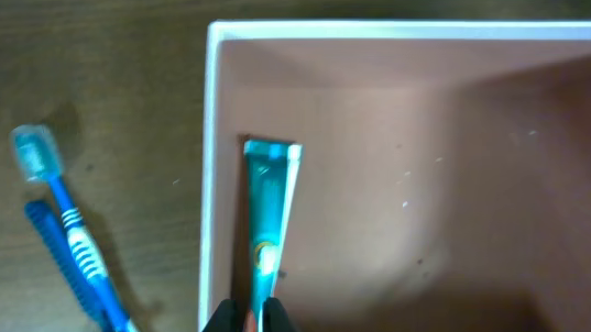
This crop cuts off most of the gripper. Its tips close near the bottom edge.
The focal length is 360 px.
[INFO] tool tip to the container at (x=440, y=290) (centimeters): 17.9
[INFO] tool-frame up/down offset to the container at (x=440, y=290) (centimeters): 8.4 down
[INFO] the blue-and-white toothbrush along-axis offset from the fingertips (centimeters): 13.4
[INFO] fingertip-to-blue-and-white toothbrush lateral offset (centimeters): 13.2 to the left
